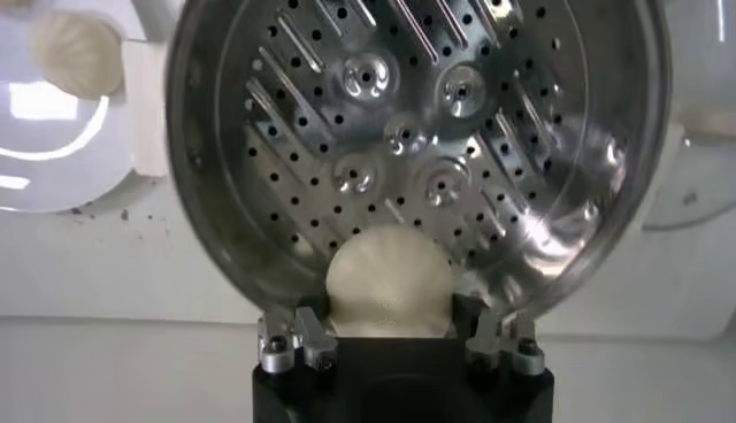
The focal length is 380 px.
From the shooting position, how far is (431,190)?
307 mm

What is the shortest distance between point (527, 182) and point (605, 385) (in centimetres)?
34.6

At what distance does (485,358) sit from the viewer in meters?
0.146

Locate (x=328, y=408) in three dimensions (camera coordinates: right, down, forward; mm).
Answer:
(-15, 65, 124)

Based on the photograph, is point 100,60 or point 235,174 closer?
point 235,174

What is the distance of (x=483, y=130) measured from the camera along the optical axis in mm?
293

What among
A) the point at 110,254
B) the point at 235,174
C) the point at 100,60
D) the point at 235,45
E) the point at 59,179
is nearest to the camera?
the point at 235,45

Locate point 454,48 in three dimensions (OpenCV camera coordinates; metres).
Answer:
(0.060, -0.119, 0.271)

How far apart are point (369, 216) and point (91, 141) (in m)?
0.331

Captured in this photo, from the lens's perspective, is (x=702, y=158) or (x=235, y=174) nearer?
(x=235, y=174)

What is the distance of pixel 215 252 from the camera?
0.238 meters

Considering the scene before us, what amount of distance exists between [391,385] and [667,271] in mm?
571

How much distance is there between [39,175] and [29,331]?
208mm

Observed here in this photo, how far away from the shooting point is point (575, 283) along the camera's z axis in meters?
0.261

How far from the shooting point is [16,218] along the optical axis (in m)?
0.448

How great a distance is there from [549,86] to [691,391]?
468 mm

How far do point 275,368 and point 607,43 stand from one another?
28.2 cm

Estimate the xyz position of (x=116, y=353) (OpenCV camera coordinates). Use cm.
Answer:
(-31.0, 17.0, 45.2)

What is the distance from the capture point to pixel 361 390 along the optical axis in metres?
0.134

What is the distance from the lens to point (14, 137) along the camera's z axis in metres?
0.408

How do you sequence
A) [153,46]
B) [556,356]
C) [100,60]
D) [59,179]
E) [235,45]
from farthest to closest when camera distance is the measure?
1. [556,356]
2. [59,179]
3. [100,60]
4. [235,45]
5. [153,46]

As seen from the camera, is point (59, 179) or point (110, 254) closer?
point (59, 179)

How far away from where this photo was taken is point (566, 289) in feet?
0.864
